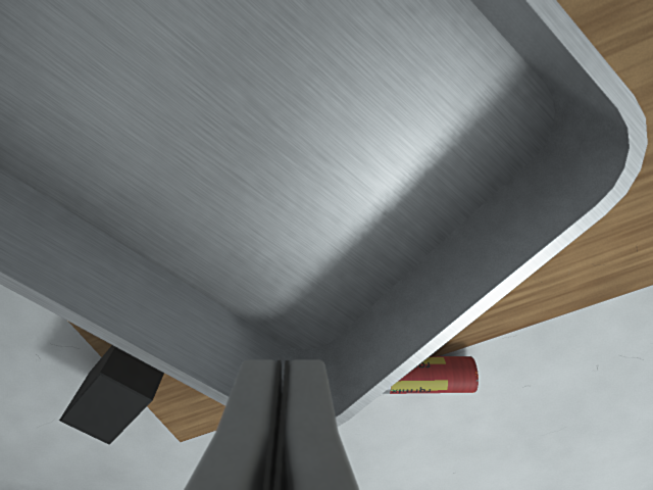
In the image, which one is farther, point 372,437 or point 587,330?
point 372,437

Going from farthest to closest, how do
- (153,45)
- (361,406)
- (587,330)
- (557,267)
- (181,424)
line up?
(181,424) > (587,330) > (557,267) > (361,406) > (153,45)

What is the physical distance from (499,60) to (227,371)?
187 mm

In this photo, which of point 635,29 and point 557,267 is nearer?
point 635,29

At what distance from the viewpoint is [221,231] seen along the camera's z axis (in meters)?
0.227

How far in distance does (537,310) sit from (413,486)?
0.572ft

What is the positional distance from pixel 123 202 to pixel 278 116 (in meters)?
0.088

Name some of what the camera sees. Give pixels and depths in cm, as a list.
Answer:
- bin [298,174]: 21.3 cm
- block [112,395]: 23.4 cm
- battery [439,377]: 25.5 cm

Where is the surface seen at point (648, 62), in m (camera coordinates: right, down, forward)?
(0.139, -0.079, 0.193)

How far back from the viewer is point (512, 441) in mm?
314

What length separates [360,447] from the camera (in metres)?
0.316

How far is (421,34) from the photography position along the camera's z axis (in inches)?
7.26

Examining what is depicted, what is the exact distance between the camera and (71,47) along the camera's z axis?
0.610 ft

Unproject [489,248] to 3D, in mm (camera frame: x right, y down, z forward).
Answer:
(72, 2, 196)

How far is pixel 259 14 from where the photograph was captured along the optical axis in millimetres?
181

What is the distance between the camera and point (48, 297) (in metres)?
0.179

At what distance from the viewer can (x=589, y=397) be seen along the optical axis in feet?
0.963

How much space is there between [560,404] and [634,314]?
7.8 cm
